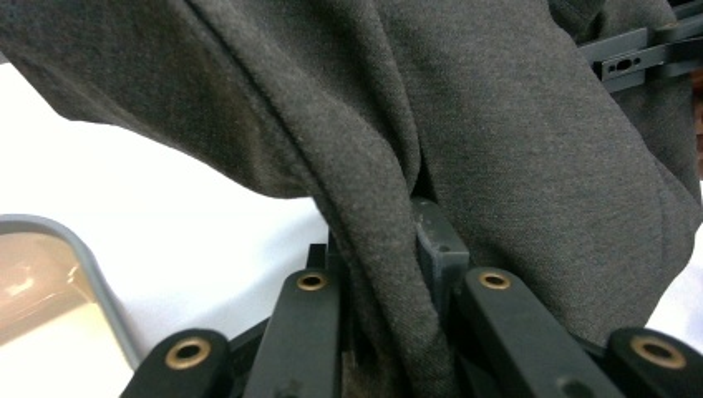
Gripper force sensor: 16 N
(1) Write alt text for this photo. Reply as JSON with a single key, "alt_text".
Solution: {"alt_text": "A black robot gripper holding dark grey fabric above a white surface, with part of a grey-rimmed container at the left."}
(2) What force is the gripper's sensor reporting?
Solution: The gripper's force sensor reads 16 N.
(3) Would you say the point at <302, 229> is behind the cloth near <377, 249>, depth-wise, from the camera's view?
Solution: Yes.
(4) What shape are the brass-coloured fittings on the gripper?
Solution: Round, like rings
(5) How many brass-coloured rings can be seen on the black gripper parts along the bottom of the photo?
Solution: Four
